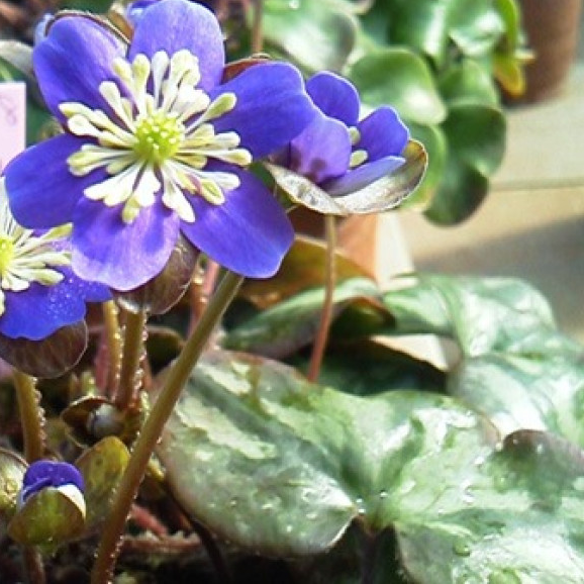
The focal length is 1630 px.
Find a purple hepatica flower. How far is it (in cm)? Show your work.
Location: (157, 146)
Opposite edges: (41, 91), (290, 224)
Span in pixels = √((290 - 41)² + (224 - 91)²) = 282 px
Physical span ≈ 3.2 cm
Distance = focal length × physical span / span in pixels = 1630 × 3.2 / 282 = 18.5 cm
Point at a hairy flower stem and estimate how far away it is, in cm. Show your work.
Location: (327, 301)
Opposite edges: (313, 382), (333, 216)
Span in pixels = √((333 - 313)² + (382 - 216)²) = 167 px
Physical span ≈ 2.7 cm
Distance = focal length × physical span / span in pixels = 1630 × 2.7 / 167 = 26.4 cm
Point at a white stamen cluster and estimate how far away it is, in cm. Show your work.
Location: (156, 136)
Opposite edges: (61, 104), (247, 165)
Span in pixels = √((247 - 61)² + (165 - 104)²) = 196 px
Physical span ≈ 2.2 cm
Distance = focal length × physical span / span in pixels = 1630 × 2.2 / 196 = 18.3 cm
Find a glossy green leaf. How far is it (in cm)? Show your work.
Location: (293, 319)
Opposite edges: (228, 348), (372, 281)
Span in pixels = √((372 - 228)² + (348 - 281)²) = 159 px
Physical span ≈ 2.7 cm
Distance = focal length × physical span / span in pixels = 1630 × 2.7 / 159 = 27.7 cm
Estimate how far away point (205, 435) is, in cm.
22.4
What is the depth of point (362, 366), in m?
0.281
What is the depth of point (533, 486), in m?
0.219
